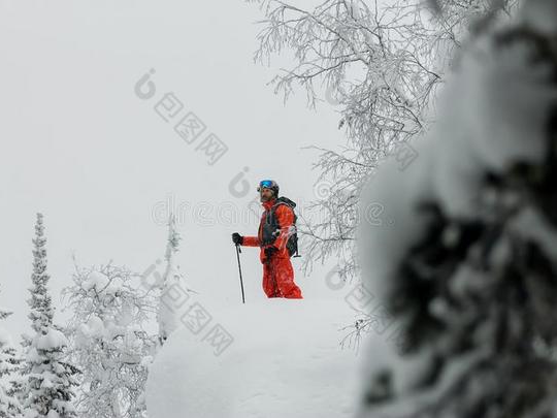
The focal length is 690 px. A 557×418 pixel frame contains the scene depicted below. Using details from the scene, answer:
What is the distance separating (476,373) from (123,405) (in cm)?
2042

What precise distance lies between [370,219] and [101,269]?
20469 millimetres

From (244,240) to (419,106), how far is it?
15.4 feet

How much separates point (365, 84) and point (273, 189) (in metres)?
3.66

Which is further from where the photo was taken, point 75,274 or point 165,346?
point 75,274

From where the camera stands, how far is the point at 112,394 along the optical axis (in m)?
19.6

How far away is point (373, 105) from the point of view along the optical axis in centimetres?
699

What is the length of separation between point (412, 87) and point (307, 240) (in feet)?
6.15

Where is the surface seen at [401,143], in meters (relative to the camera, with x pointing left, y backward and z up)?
(-1.10, -6.15, 0.58)

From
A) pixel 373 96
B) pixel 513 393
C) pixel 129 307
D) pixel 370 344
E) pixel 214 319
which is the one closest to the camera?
pixel 513 393

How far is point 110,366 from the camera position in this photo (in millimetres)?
19255

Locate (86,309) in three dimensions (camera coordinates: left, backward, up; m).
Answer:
(5.63, -20.01, -2.93)

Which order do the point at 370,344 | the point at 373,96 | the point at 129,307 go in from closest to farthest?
the point at 370,344 < the point at 373,96 < the point at 129,307

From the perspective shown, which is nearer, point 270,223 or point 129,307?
point 270,223

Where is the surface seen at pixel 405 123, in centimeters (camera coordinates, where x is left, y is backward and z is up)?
(-124, -668, 83)

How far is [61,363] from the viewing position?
1644 cm

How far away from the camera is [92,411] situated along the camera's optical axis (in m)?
19.7

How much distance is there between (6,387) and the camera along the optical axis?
14.9 m

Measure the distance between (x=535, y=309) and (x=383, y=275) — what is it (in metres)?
0.24

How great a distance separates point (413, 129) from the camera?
259 inches

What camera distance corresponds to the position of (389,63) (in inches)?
262

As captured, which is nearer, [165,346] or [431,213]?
[431,213]

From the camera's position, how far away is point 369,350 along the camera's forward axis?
121cm
